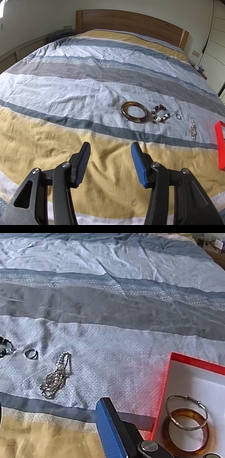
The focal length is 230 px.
Prompt: How much farther from the camera is the point at (35, 240) than the point at (56, 398)? Answer in a sentence.
Response: That's about 51.9 centimetres.

Prompt: Please report the distance between the lens and the nightstand near (224, 259). Answer in a sentence.
Response: It's 152.1 centimetres away.

Prompt: Give an estimate of the distance between the nightstand near (224, 259) and the point at (56, 398). Tell me briefly.
Response: Best guess: 171.6 centimetres.

Prompt: How far from the camera would you say the point at (167, 351) is? Tell me briefly.
Response: 41.1 centimetres from the camera.

Prompt: Estimate, in the real 3D scene, the distance from the point at (30, 420) to the point at (191, 307). Tell me briefly.
Response: Approximately 46.7 centimetres.

